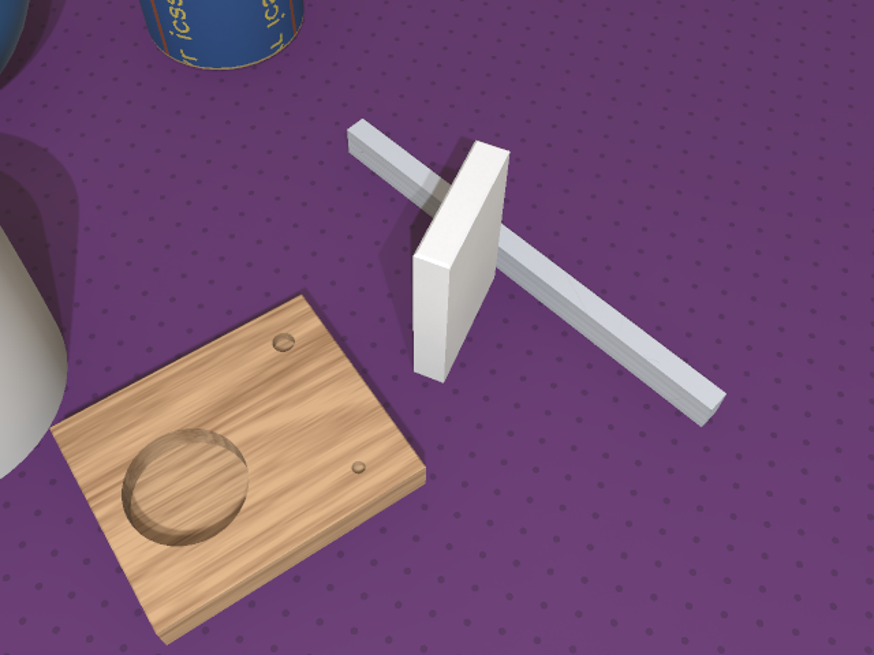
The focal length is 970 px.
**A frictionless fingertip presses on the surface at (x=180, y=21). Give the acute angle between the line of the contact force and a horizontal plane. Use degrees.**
0

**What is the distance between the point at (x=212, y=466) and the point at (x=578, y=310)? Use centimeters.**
13

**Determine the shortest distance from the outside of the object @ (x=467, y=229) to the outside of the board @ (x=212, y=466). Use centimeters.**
2

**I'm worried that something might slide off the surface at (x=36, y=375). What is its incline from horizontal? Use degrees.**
89

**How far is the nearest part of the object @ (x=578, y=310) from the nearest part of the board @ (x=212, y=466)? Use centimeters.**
6

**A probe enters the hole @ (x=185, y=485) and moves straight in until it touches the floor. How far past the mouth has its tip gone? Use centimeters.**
1

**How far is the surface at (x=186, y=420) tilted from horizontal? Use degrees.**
1

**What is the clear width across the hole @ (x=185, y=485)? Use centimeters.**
4

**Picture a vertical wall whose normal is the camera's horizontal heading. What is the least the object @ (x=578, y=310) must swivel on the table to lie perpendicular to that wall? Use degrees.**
48

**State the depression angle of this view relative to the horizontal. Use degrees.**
59

